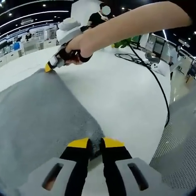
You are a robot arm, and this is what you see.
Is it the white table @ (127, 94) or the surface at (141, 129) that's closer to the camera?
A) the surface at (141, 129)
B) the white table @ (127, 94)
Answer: A) the surface at (141, 129)
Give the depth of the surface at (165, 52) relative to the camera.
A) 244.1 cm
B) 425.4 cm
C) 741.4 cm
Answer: B) 425.4 cm
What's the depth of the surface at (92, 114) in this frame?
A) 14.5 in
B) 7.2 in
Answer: B) 7.2 in
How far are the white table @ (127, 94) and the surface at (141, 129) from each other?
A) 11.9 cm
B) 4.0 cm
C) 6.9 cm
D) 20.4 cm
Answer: A) 11.9 cm
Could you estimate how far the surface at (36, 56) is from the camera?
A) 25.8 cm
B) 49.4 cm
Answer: B) 49.4 cm
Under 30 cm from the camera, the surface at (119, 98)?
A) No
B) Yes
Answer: B) Yes
